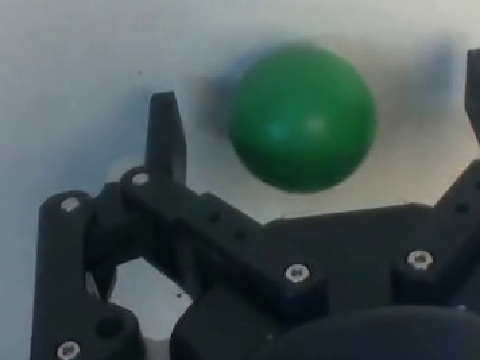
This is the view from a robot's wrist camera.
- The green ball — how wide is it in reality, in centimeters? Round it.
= 4
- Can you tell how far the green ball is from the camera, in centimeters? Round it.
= 22
